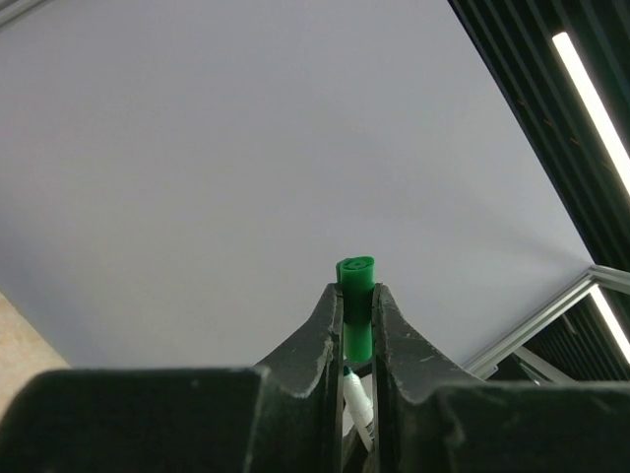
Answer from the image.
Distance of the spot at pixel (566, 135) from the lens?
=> The camera is 100.1 inches from the spot at pixel (566, 135).
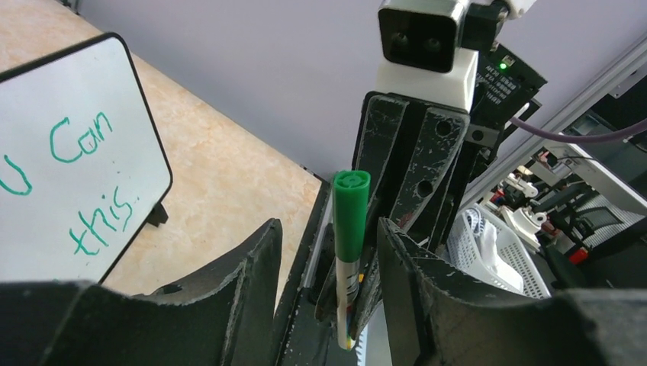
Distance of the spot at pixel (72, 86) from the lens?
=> The camera is 11.8 inches from the spot at pixel (72, 86).
